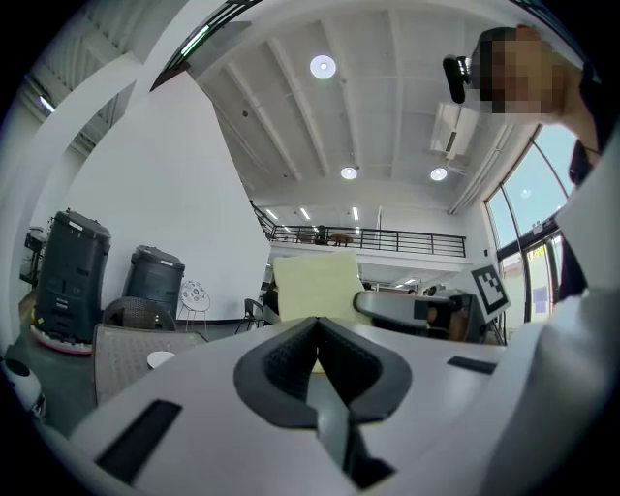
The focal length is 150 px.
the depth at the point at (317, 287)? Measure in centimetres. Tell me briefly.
That's 16 cm.
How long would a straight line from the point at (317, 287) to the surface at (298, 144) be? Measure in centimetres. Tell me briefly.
My estimate is 662 cm.
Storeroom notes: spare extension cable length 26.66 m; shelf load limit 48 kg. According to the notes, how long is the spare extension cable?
The spare extension cable is 26.66 m long.
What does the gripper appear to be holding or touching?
It appears to be holding a pale yellow sheet or cloth between its fingertips.
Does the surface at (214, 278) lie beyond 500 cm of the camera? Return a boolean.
false
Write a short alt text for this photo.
Gripper view inside a large white hall
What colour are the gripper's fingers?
Black
